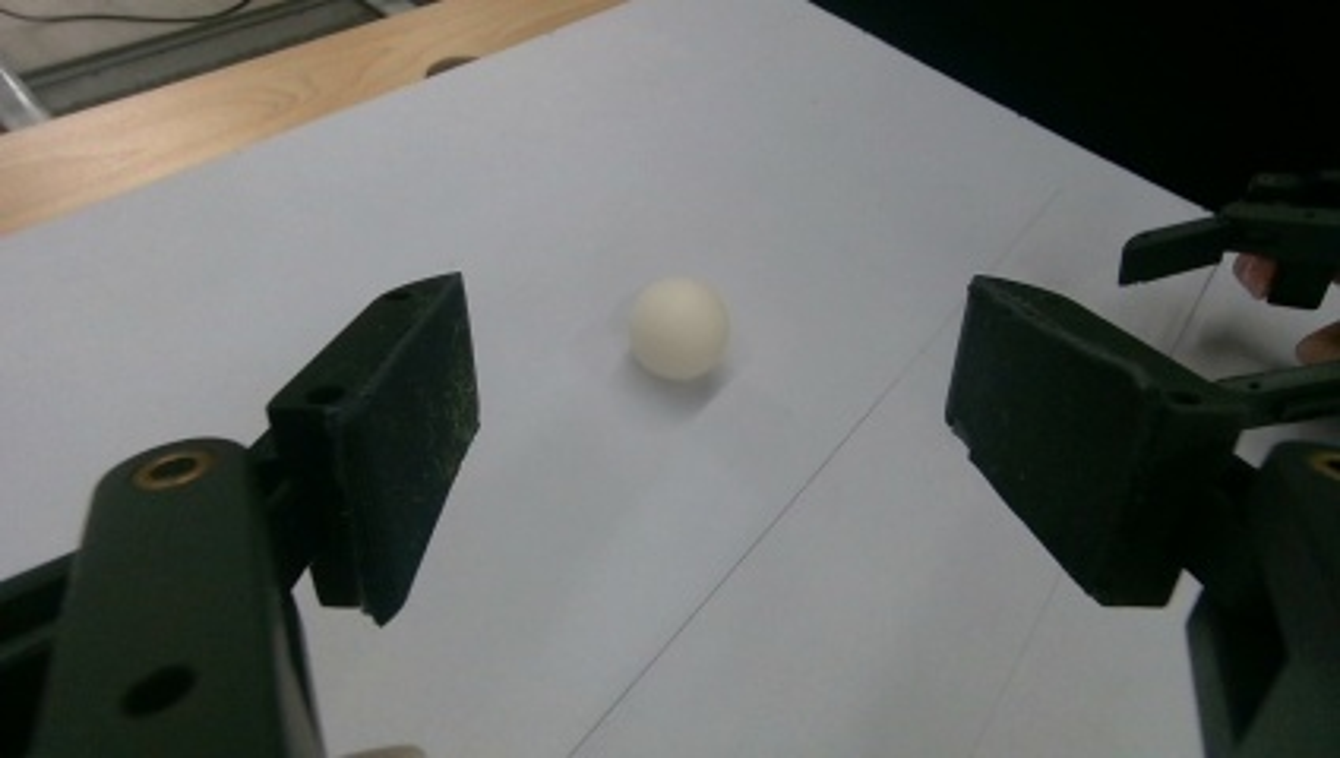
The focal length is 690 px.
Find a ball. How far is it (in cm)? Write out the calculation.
Location: (681, 330)
Endpoints: (677, 279), (677, 383)
Apparent size = 383 - 279 = 104 px
Real size ≈ 4.0 cm
Distance = focal length · real size / apparent size = 690 · 4.0 / 104 = 26.5 cm
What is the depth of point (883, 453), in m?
0.28
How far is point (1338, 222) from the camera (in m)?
0.27
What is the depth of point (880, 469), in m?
0.27
